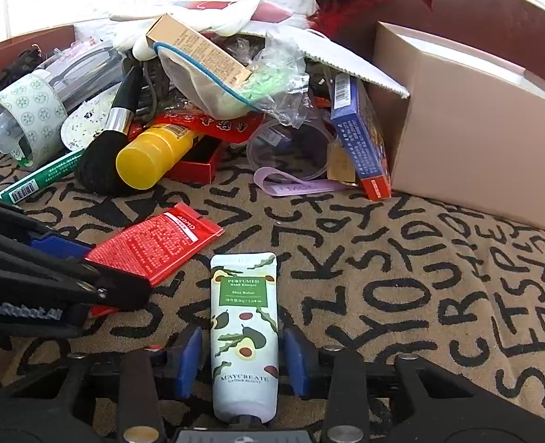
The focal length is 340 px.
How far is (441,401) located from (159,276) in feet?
0.502

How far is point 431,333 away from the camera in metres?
0.167

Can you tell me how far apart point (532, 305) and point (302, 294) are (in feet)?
0.540

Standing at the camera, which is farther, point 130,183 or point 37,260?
point 130,183

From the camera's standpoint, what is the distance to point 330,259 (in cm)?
21.0

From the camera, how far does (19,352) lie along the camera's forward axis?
131 mm

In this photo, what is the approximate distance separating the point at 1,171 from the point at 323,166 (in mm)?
315

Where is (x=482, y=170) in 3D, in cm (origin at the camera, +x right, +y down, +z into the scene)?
(17.3, -4.5, 24.8)

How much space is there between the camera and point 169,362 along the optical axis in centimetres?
9.1

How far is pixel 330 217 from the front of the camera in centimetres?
24.8

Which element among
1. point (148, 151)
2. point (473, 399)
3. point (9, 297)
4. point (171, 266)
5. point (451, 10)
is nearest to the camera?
point (473, 399)

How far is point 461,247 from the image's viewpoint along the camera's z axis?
230mm

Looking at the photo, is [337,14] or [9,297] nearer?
[9,297]

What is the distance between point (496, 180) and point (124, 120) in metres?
0.305

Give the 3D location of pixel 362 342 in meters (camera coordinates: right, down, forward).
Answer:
(0.046, 0.059, 0.161)

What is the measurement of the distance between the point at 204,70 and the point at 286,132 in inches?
3.48

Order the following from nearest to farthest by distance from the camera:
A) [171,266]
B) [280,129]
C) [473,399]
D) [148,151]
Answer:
1. [473,399]
2. [171,266]
3. [148,151]
4. [280,129]

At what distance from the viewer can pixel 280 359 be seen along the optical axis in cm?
13.1

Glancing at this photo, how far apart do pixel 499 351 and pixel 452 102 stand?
17.2 cm

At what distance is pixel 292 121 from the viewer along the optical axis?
0.208 metres

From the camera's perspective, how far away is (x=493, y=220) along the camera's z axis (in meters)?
0.265

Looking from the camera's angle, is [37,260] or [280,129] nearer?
[37,260]

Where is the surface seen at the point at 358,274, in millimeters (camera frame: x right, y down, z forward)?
(52, 31, 202)
